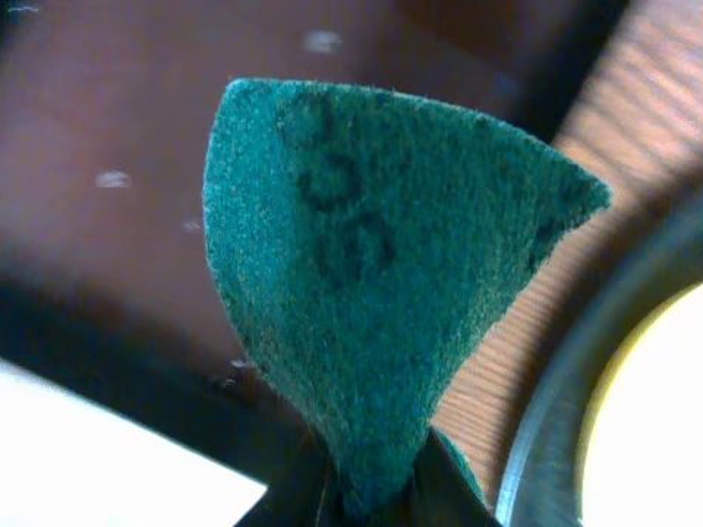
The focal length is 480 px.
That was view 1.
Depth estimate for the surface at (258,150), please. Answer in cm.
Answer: 7.1 cm.
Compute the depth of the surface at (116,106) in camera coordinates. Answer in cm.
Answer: 17.2 cm.
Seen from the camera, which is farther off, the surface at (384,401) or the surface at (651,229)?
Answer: The surface at (651,229).
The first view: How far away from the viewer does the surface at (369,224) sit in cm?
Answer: 6.5 cm.
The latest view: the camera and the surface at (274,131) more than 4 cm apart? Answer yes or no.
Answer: Yes.
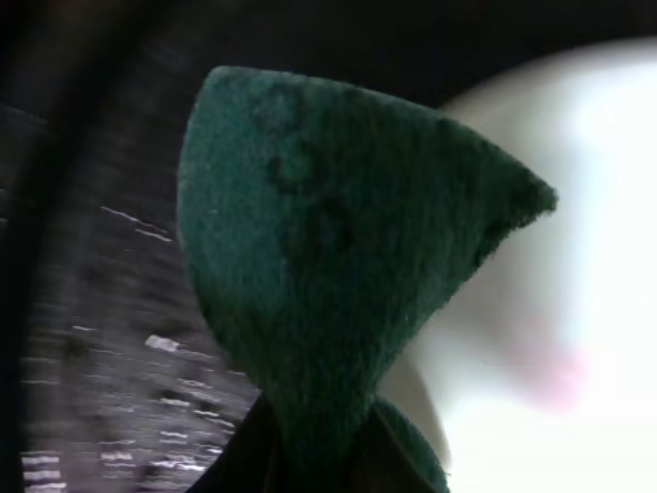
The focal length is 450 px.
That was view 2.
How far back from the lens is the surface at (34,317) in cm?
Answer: 11.7 cm.
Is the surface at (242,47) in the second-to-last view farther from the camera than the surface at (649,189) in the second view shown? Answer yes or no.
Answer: Yes.
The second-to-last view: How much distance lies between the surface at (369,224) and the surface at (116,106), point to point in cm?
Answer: 14.7 cm.
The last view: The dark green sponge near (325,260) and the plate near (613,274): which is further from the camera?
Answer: The plate.
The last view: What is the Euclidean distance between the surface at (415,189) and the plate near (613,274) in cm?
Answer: 8.5 cm.
